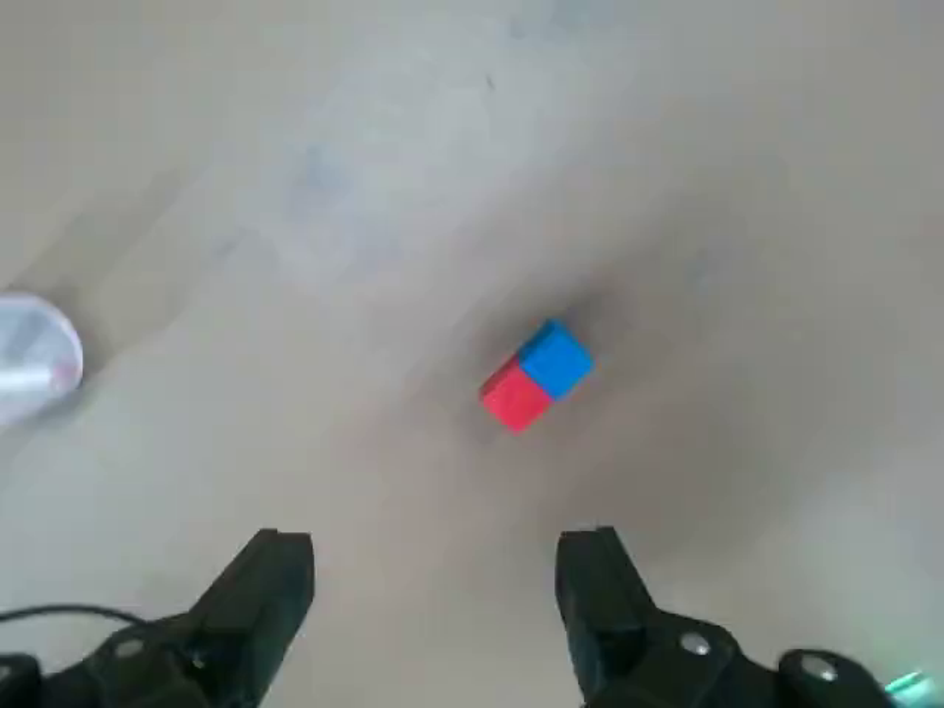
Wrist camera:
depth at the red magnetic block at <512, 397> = 371 mm
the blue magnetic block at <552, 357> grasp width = 42 mm
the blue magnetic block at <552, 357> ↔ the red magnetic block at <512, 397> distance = 37 mm
